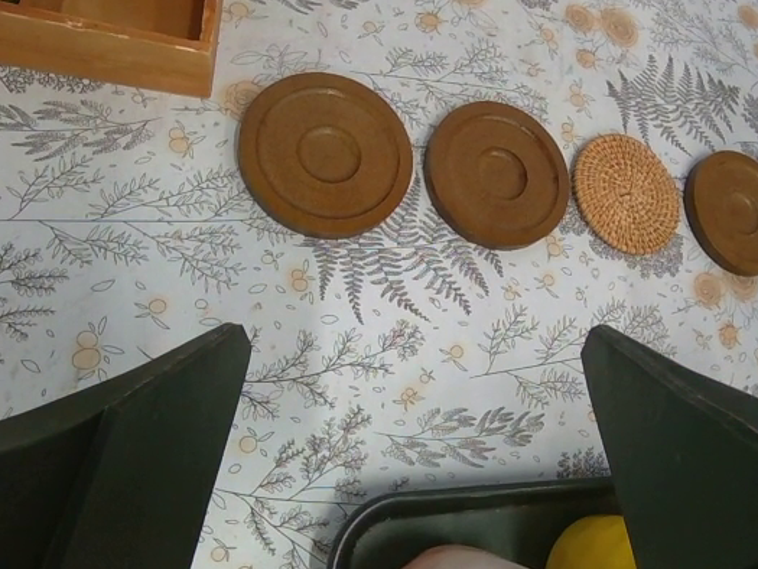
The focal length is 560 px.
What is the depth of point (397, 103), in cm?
39.0
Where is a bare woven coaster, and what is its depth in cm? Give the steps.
Position in the image: (624, 188)
Endpoints: (593, 140), (658, 249)
Size in the image = sqrt((658 - 593)^2 + (249 - 140)^2) = 127 px
Actual size ≈ 9.8 cm
Depth = focal length * actual size / size in the image = 560 * 9.8 / 127 = 43.2 cm
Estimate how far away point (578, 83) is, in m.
0.453
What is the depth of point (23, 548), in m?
0.068
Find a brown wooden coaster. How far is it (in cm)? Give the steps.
Position in the image: (324, 145)
Endpoints: (238, 155), (412, 155)
Size in the image = 412 - 238 = 174 px
Actual size ≈ 10.8 cm
Depth = focal length * actual size / size in the image = 560 * 10.8 / 174 = 34.8 cm
